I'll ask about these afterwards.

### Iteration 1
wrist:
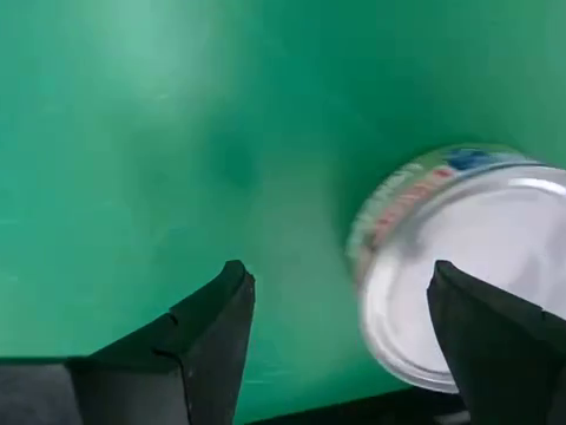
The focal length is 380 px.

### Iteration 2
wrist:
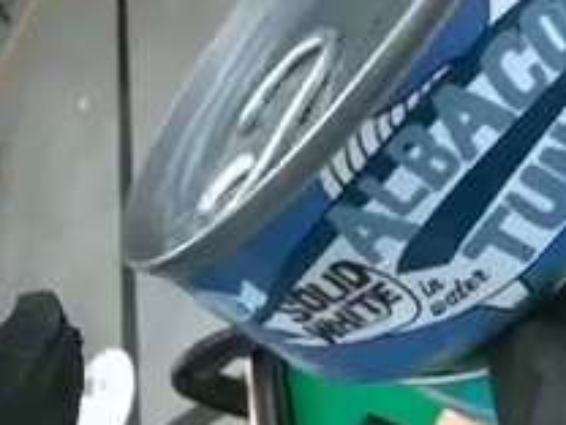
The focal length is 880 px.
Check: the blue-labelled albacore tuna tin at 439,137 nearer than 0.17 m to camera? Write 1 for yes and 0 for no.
1
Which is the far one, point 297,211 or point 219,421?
Point 219,421.
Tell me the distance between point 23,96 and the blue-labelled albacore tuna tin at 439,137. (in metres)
4.047 m.
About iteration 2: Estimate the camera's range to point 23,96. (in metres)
3.924 m.
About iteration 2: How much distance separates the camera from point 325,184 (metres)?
0.099 m.
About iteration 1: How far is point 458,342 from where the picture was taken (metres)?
0.084 m.
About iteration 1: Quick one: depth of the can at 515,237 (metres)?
0.110 m.
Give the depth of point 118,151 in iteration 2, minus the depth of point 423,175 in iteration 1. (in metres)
2.863 m.
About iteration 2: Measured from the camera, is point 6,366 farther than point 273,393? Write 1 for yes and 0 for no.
0
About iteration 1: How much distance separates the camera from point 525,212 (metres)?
0.106 m.
